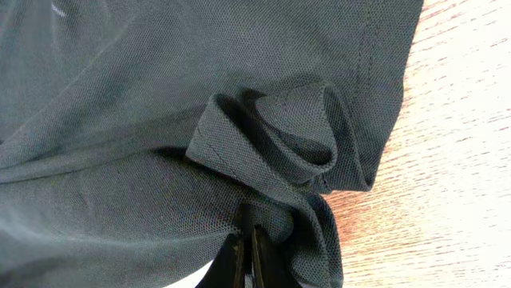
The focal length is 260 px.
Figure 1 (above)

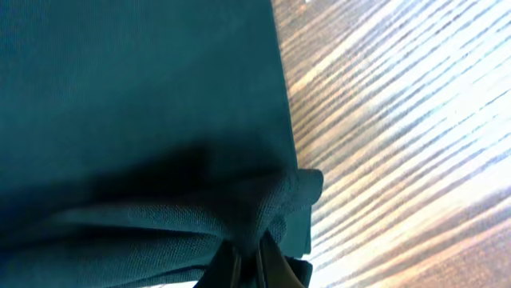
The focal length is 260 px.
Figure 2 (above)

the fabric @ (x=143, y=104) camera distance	0.14 meters.
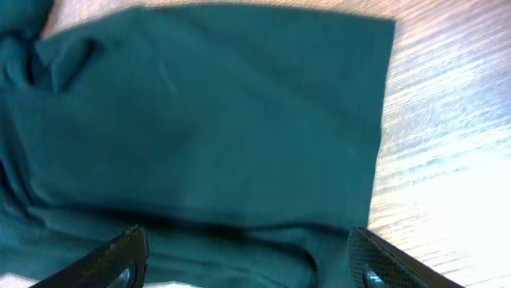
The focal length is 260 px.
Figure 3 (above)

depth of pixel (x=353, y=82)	0.20 meters.
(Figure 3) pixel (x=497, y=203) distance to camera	0.19 meters.
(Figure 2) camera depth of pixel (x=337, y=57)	0.13 meters.
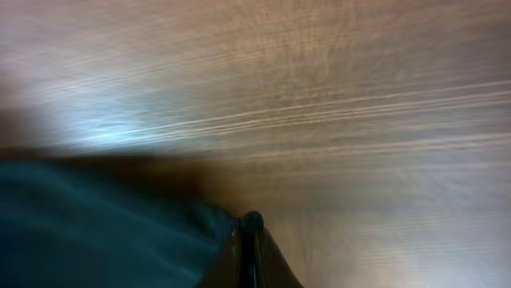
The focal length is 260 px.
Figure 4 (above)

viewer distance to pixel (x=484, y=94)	0.14 meters.
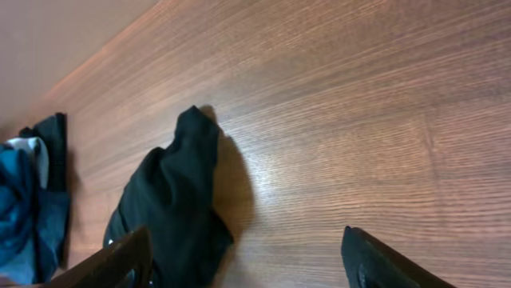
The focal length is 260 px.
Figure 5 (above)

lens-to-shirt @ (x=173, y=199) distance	0.28 meters.
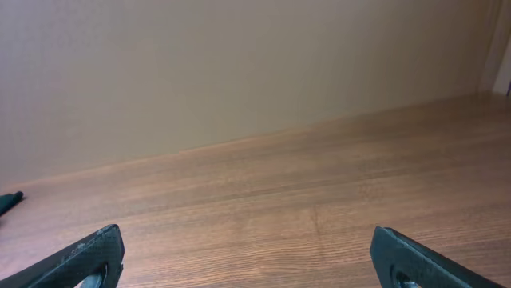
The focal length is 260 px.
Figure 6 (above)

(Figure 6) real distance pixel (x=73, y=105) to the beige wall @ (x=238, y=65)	0.39 meters.
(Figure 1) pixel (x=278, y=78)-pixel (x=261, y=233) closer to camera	Pixel (x=261, y=233).
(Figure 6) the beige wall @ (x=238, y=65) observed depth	0.56 meters.
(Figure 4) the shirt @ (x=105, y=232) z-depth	0.18 meters.
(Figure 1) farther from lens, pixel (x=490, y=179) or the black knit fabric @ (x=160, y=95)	The black knit fabric @ (x=160, y=95).
